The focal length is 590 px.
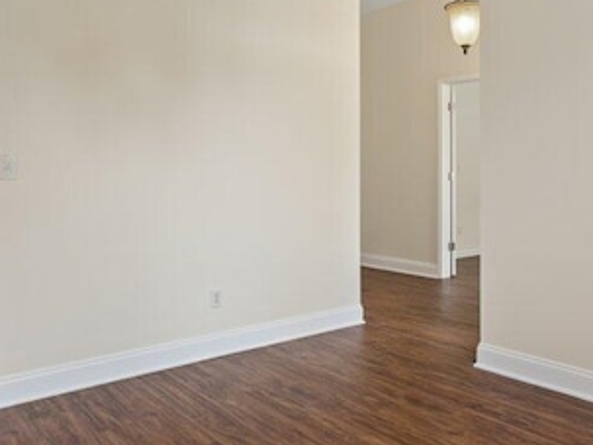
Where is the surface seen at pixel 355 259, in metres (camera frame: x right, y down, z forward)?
(0.46, 0.28, 4.61)

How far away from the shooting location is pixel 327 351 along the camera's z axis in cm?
395

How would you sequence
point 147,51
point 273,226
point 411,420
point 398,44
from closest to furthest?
1. point 411,420
2. point 147,51
3. point 273,226
4. point 398,44

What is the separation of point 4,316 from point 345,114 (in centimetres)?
258

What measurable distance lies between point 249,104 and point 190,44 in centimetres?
55

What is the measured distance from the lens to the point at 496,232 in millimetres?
3458

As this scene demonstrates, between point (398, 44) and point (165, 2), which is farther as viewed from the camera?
point (398, 44)

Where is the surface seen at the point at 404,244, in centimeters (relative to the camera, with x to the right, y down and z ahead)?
(125, 23, 678)

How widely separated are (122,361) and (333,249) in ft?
5.49

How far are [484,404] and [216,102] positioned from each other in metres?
2.36

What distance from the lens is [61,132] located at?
3.25 m

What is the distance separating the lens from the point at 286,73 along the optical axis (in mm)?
4104

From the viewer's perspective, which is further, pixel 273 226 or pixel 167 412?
pixel 273 226

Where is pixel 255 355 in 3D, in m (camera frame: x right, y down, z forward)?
(-0.25, 0.84, 3.91)

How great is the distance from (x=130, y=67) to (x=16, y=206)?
3.20ft

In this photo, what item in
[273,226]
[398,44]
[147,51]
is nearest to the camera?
[147,51]

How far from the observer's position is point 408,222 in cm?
670

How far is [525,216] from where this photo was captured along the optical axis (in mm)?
3291

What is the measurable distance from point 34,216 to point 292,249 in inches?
67.2

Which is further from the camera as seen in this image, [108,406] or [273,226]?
[273,226]

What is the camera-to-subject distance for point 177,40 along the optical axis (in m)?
3.59

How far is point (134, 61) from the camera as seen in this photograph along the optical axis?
11.3ft

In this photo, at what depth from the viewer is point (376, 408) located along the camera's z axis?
3.03m
